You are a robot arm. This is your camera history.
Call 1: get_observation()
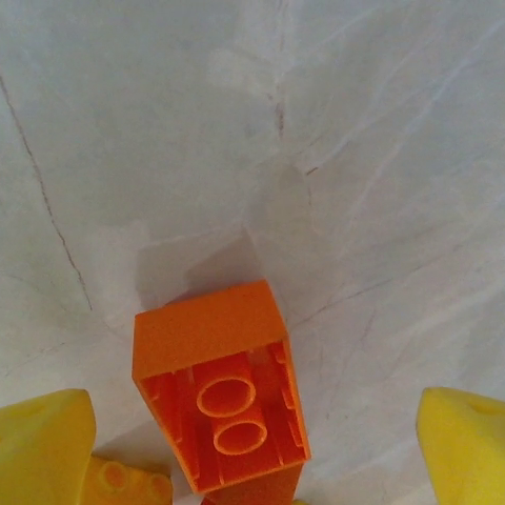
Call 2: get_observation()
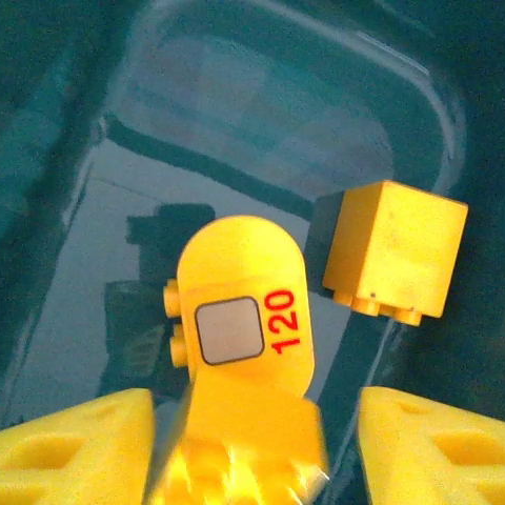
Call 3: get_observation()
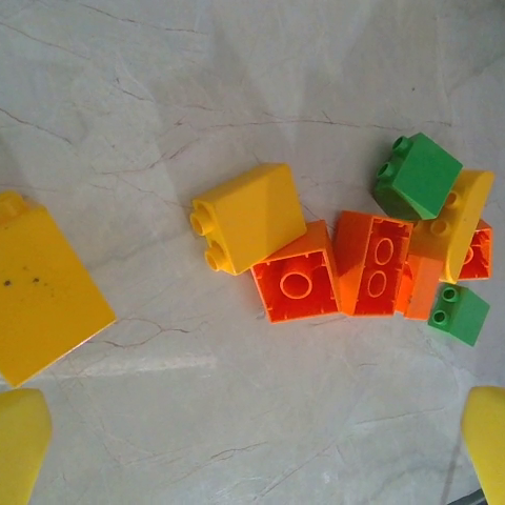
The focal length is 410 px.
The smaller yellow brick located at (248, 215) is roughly 1.6 inches across.
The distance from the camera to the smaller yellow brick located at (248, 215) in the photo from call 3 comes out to 6.2 inches.
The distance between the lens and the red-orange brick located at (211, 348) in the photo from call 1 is 3.3 inches.
